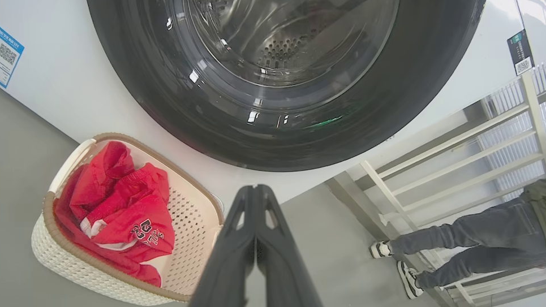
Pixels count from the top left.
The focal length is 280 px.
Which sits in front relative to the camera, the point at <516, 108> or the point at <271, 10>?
the point at <271, 10>

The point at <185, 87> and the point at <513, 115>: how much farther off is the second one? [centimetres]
103.4 cm

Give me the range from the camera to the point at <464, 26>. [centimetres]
32.9 cm

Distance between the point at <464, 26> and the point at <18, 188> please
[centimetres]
66.5 cm

